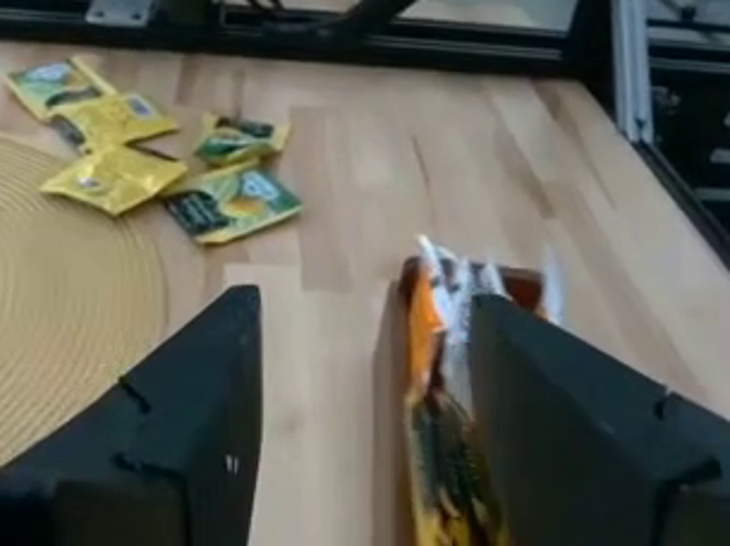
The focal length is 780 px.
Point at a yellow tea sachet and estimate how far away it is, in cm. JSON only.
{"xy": [233, 202], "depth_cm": 48.9}
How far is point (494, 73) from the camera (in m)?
0.703
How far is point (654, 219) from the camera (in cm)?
53.3
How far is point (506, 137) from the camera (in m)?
0.607
